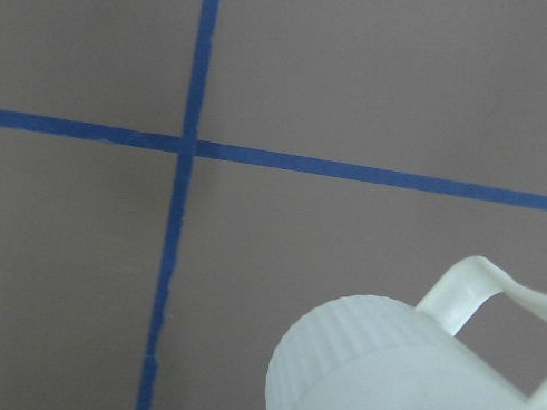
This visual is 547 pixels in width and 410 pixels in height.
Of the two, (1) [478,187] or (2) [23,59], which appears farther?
(1) [478,187]

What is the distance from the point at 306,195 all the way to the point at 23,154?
0.174 metres

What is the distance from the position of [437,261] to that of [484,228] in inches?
1.60

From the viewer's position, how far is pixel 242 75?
31.8cm

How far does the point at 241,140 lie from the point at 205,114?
0.027m

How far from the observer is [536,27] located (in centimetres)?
36.1

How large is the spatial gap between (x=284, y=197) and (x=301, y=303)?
7.2 centimetres

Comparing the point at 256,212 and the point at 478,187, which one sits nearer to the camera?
the point at 256,212

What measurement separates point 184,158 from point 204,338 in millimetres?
117

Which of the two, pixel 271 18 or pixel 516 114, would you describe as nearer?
pixel 271 18

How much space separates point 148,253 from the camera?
318mm

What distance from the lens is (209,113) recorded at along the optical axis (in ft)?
1.039

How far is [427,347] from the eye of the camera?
6.11 inches

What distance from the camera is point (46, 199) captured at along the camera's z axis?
30.0 centimetres

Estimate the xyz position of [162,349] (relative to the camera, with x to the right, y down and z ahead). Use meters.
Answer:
(-0.071, 0.093, 0.328)

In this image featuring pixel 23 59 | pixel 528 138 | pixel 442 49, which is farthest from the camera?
pixel 528 138

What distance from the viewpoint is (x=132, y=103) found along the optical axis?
12.01 inches

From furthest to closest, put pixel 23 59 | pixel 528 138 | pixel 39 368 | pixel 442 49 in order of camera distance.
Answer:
pixel 528 138 → pixel 442 49 → pixel 39 368 → pixel 23 59

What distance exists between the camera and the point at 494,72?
358mm

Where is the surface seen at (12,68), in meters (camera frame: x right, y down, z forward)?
(-0.148, -0.078, 0.287)

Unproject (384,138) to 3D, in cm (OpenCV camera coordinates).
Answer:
(7.3, -4.3, 34.5)

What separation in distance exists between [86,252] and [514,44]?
1.020ft

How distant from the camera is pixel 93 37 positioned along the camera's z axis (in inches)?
11.63
